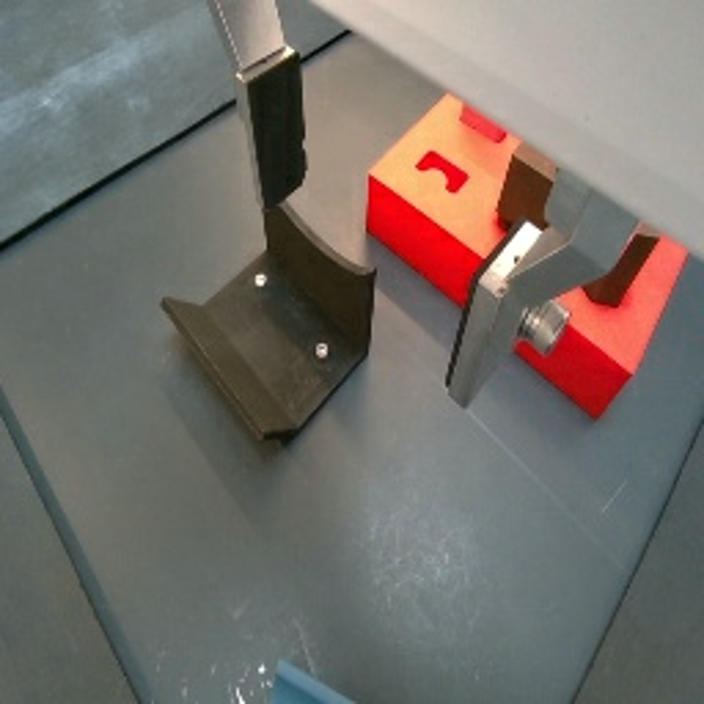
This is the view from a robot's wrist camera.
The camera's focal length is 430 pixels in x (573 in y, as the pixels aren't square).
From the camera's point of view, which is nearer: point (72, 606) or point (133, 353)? The nearer one is point (72, 606).
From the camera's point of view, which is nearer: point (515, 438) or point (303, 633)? The nearer one is point (303, 633).
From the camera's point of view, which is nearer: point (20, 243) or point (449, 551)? The nearer one is point (449, 551).
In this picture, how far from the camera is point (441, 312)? Depth: 36.4 cm.
